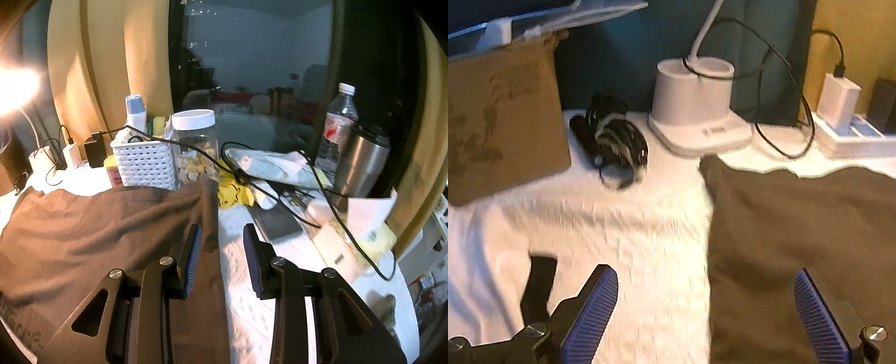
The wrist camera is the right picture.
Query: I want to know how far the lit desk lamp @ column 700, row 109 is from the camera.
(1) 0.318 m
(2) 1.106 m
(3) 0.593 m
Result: (1) 0.318 m
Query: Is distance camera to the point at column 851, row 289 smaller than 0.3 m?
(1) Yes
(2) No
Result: (1) Yes
